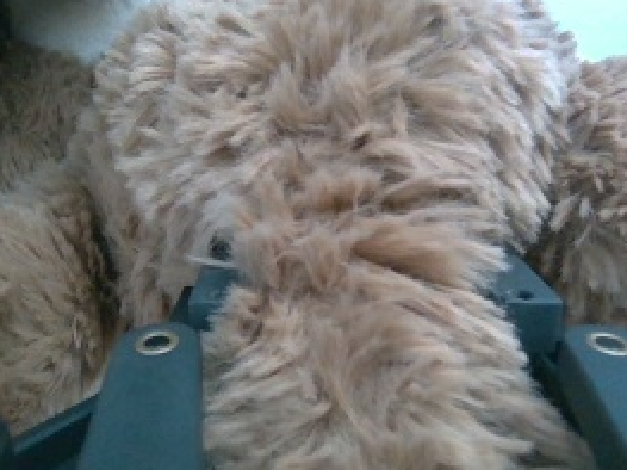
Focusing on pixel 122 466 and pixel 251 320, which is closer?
pixel 122 466

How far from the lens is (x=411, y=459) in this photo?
62 millimetres

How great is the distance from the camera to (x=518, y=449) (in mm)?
64

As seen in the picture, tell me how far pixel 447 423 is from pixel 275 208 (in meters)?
0.037

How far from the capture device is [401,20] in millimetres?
81

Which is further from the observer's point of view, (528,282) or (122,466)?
(528,282)

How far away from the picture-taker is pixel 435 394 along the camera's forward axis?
6.4 centimetres

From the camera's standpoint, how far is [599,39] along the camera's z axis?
5.376ft

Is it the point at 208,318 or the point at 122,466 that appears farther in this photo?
the point at 208,318

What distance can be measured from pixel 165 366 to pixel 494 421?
4.2 cm

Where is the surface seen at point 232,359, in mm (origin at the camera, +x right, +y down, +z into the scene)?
(-11, 17, 72)

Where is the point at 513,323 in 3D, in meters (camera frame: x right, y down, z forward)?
(0.028, 0.012, 0.073)

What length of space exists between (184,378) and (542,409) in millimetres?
46

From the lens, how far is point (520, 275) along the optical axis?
7.8cm

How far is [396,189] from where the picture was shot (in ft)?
0.249

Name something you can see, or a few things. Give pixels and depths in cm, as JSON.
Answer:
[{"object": "teddy bear", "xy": [363, 397], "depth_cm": 6.6}]

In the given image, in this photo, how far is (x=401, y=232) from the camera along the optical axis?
0.074 metres
